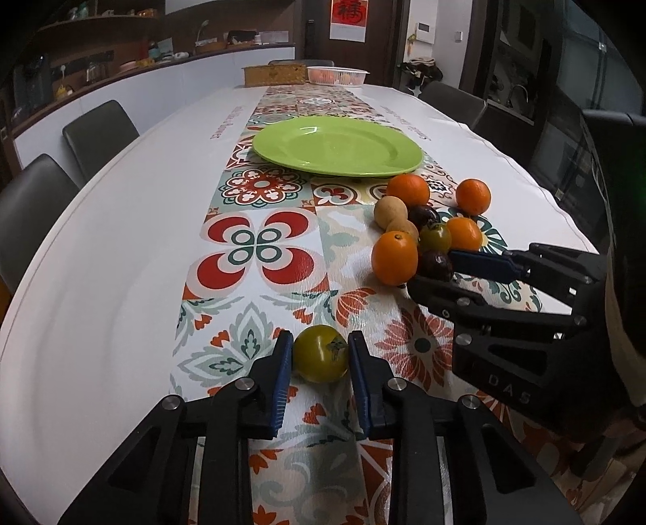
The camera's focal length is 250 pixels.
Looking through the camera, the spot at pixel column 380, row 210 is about 188 millimetres away.
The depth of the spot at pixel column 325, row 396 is 117 millimetres.
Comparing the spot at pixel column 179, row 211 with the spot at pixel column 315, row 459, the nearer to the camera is the spot at pixel column 315, row 459.
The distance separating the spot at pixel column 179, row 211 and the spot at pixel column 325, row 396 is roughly 211 millimetres.
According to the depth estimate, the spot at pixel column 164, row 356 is 122 millimetres from the camera.
